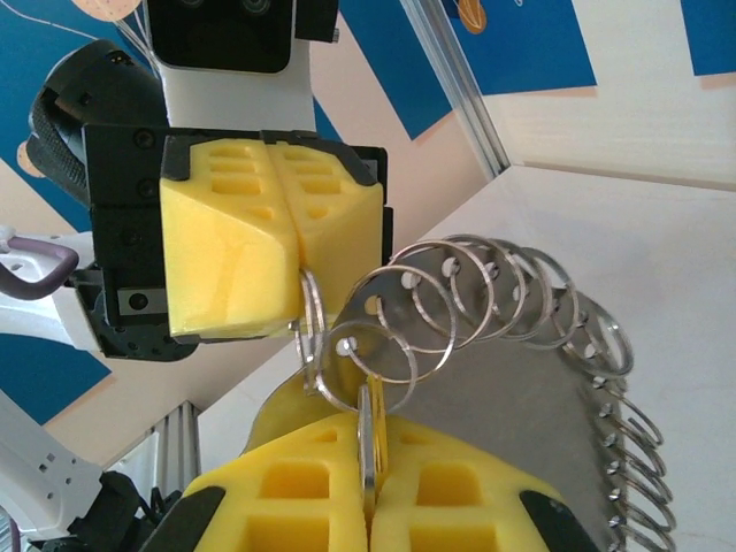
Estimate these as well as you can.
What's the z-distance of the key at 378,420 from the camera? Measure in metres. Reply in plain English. Seen from the camera, the key at 378,420 lies at a depth of 0.073 m.
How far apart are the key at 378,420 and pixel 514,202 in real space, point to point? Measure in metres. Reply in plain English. The vector from the key at 378,420 to pixel 514,202 has a length of 0.708 m.
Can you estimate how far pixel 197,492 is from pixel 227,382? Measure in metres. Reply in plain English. The vector from pixel 227,382 to pixel 197,492 has a length of 0.800 m.
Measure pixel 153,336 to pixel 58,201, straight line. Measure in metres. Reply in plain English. Between pixel 153,336 and pixel 58,201, the distance is 0.528 m.
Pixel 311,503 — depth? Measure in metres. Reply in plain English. Pixel 311,503 is at a depth of 0.060 m.
